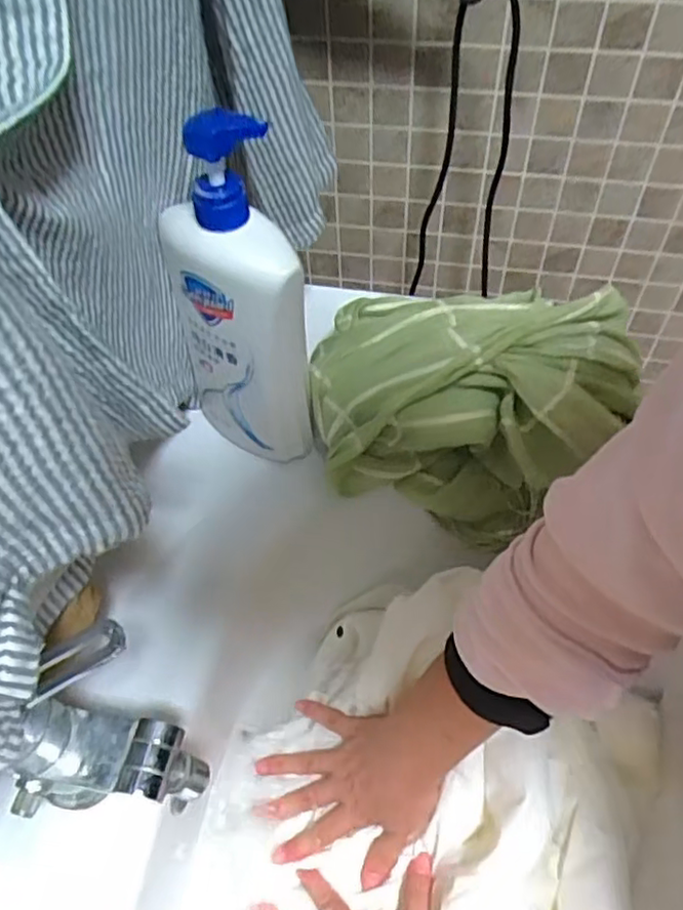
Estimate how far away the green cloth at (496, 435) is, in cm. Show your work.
Endpoints: (311, 401), (640, 401)
Real span ≈ 26.4 cm
Span in the image = 640 - 311 = 329 px
Focal length ≈ 660 px
Depth = focal length × real span / span in the image = 660 × 26.4 / 329 = 53.0 cm
